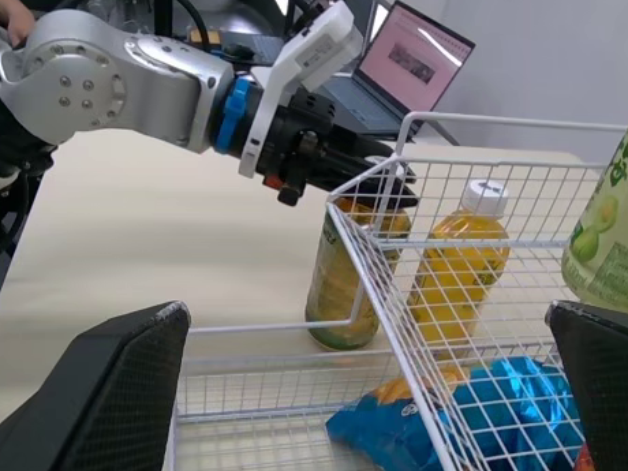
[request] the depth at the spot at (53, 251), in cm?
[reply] Roughly 48.4 cm
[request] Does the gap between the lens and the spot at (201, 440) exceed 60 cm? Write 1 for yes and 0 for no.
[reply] 0
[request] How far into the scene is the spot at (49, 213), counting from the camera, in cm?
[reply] Roughly 53.0 cm
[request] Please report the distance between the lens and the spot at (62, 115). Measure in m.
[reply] Roughly 0.315 m
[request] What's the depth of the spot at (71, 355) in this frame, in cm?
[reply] Roughly 7.2 cm
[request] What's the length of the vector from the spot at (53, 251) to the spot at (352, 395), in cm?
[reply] Roughly 29.7 cm
